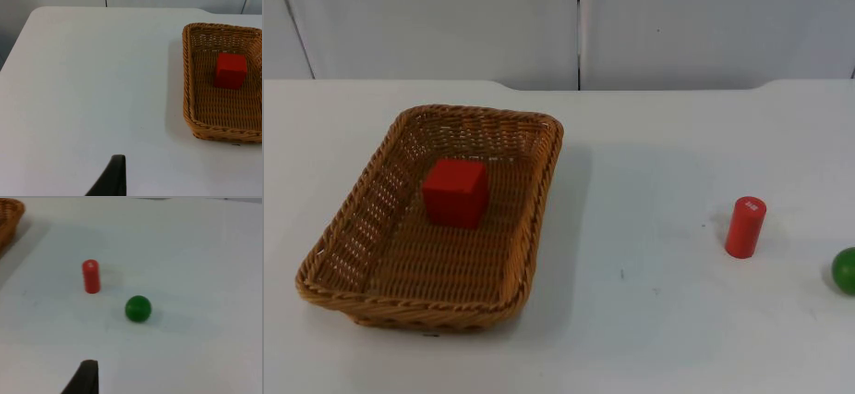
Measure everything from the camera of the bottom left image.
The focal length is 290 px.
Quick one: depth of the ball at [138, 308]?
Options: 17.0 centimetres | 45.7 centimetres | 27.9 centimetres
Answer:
45.7 centimetres
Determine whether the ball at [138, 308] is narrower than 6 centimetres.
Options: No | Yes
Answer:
Yes
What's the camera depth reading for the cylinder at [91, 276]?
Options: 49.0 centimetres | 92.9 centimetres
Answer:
49.0 centimetres
